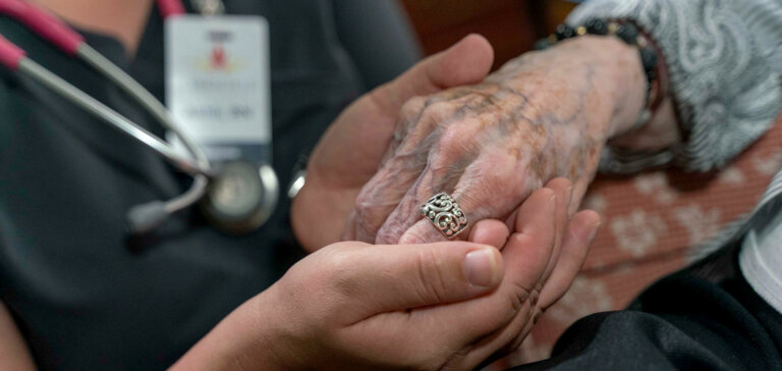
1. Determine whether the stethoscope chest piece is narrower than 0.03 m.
no
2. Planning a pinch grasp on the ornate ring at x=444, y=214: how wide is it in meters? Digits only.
0.019
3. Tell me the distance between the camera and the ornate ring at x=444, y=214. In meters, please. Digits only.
0.340
